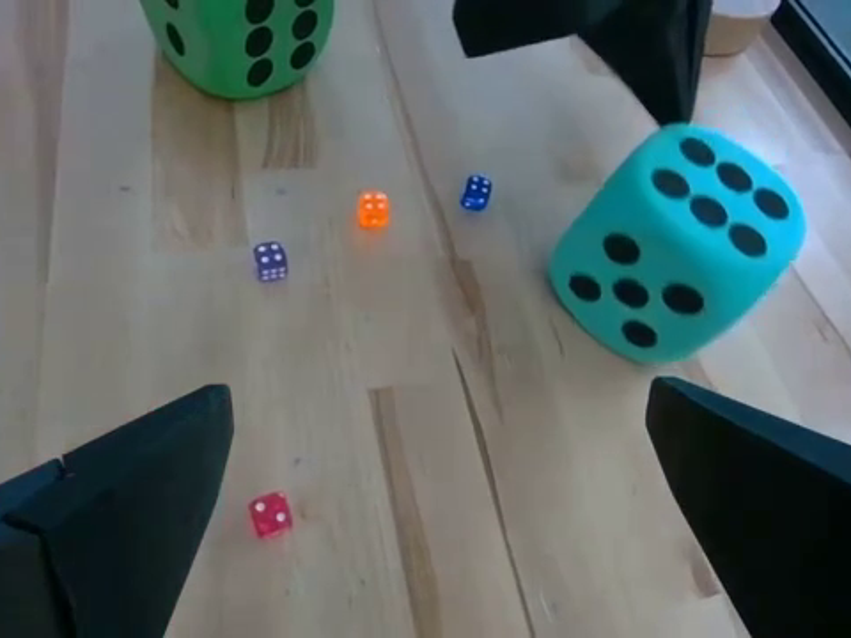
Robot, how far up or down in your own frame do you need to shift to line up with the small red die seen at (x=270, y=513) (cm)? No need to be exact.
9 centimeters down.
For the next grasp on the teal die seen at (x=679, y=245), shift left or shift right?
Right.
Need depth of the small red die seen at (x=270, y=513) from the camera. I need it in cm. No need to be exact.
21 centimeters.
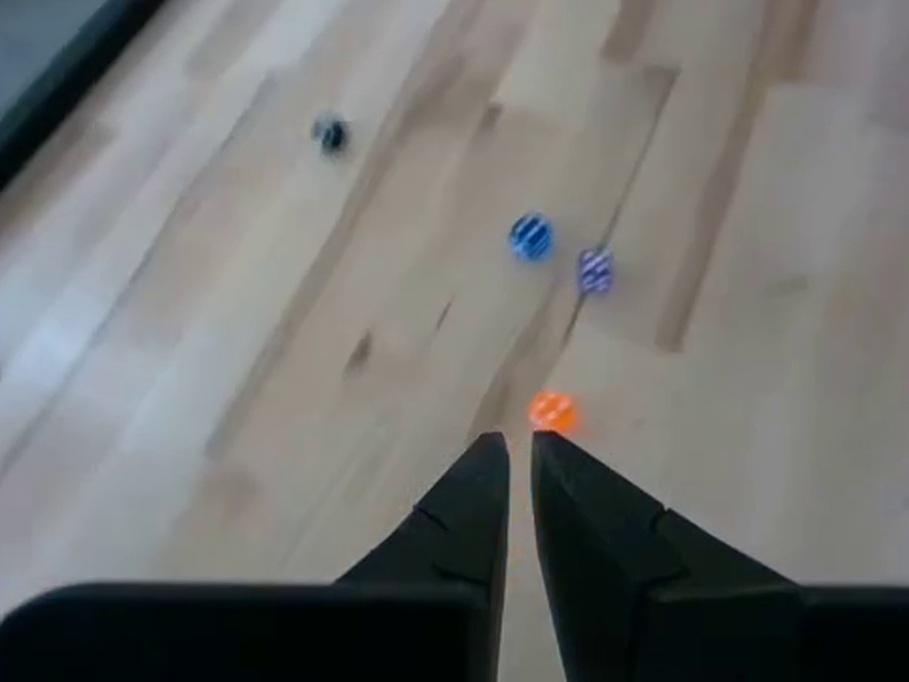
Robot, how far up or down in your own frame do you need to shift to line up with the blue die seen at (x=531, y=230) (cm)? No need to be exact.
1 centimeter up.
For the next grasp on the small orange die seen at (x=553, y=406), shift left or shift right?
Right.
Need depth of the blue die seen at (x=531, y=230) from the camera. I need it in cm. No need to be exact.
27 centimeters.
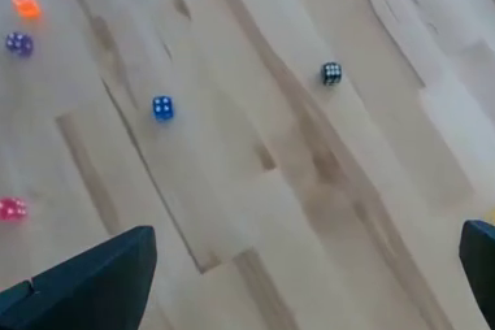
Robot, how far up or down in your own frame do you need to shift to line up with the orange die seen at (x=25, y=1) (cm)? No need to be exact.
7 centimeters up.
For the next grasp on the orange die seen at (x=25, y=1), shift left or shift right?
Left.
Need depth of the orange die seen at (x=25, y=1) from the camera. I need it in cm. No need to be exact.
32 centimeters.
